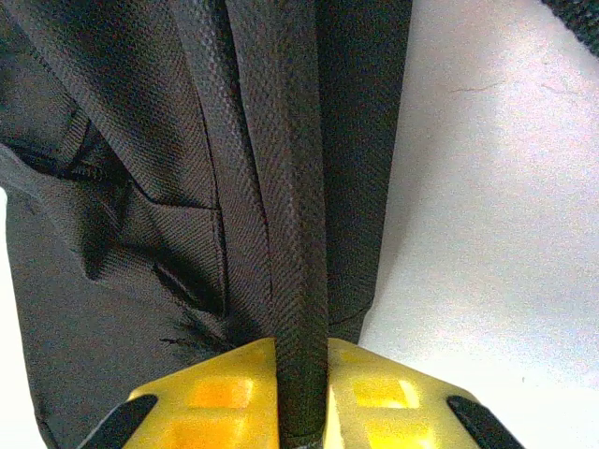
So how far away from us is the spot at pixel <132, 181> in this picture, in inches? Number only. 4.7
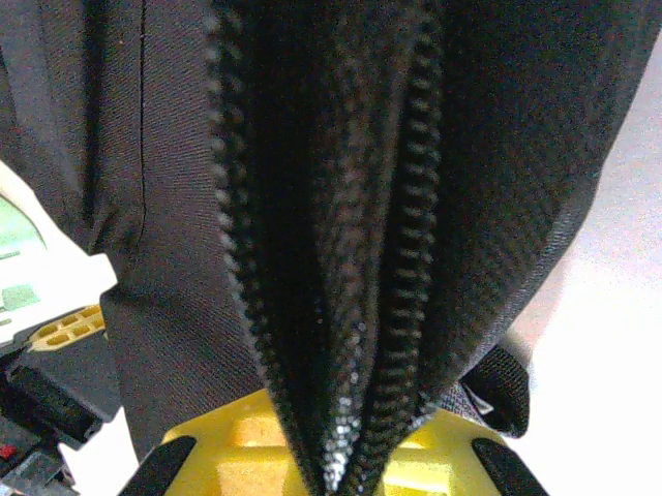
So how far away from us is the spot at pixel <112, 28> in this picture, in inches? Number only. 6.6
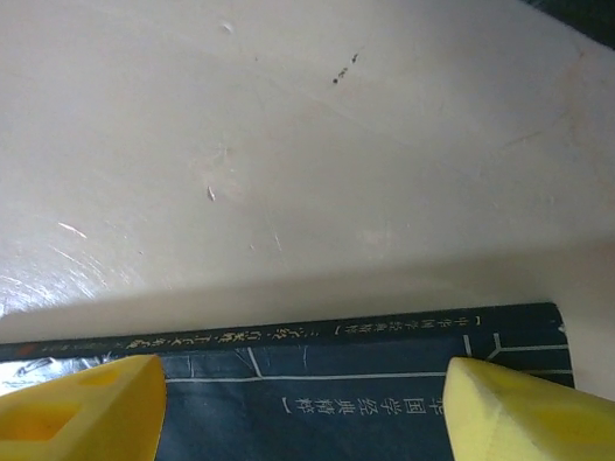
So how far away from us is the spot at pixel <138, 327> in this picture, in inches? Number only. 5.1
